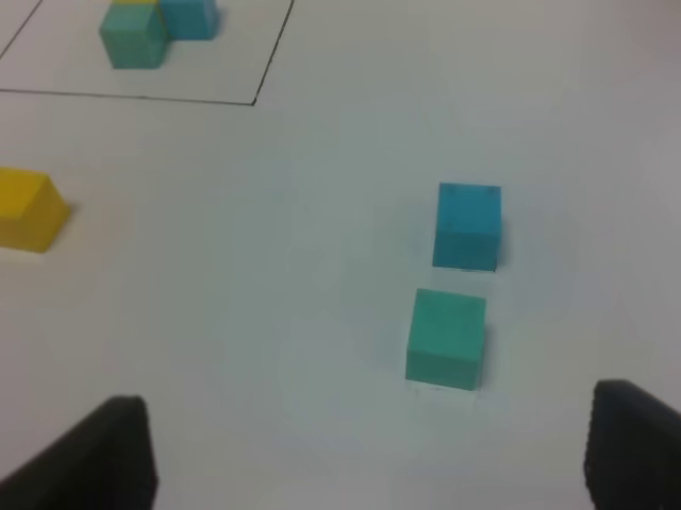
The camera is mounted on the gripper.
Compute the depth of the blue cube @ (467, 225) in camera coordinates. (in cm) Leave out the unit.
40.2
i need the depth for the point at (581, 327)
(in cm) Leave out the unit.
40.1
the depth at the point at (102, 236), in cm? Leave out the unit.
46.1
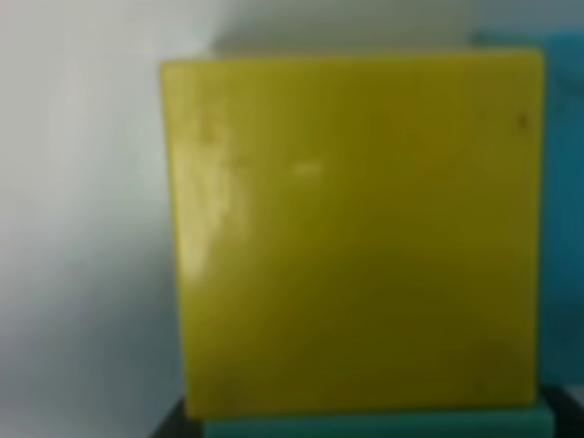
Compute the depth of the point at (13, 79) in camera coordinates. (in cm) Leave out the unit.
12.6
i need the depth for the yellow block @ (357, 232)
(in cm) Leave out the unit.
9.2
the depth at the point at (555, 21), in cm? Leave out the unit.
12.3
